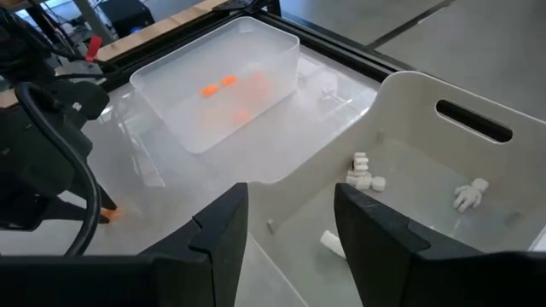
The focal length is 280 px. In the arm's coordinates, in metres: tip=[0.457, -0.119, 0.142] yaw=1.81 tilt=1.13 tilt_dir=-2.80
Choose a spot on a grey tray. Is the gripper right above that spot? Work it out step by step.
Grey tray: pixel (444, 145)
Going straight down, the gripper lands at: (320, 300)
Offset right in the picture ~ 0.124 m
Offset up in the picture ~ 0.113 m
Picture right, in the arm's axes = (cos(yaw), sin(yaw)) = (cos(1.81), sin(1.81)) = (-0.237, 0.972)
Picture up, in the arm's axes = (-sin(yaw), cos(yaw)) = (-0.972, -0.237)
Move = offset right * picture right + offset up * picture up = 0.124 * (-0.237, 0.972) + 0.113 * (-0.972, -0.237) = (-0.139, 0.094) m
New position = tip + move = (0.457, -0.119) + (-0.139, 0.094) = (0.318, -0.025) m
Distance to move = sqrt((-0.139)**2 + 0.094**2) = 0.168 m
Lined up (within 0.02 m)? 0.168 >= 0.02, so no
